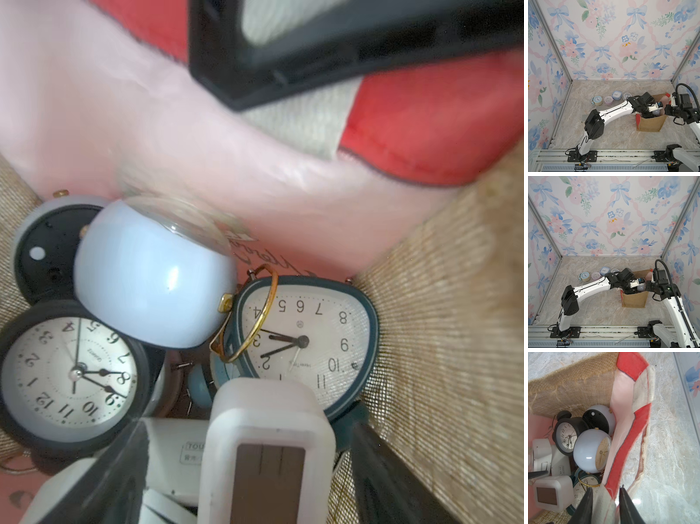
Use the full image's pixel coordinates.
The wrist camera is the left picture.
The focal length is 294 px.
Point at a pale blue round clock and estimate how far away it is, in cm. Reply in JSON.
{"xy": [150, 276], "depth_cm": 14.0}
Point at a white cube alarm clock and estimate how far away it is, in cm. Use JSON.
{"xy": [264, 449], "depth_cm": 11.6}
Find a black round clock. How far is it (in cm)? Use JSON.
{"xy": [69, 376], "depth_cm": 16.2}
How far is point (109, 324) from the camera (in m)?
0.145
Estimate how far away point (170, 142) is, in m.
0.136
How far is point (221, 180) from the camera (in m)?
0.138
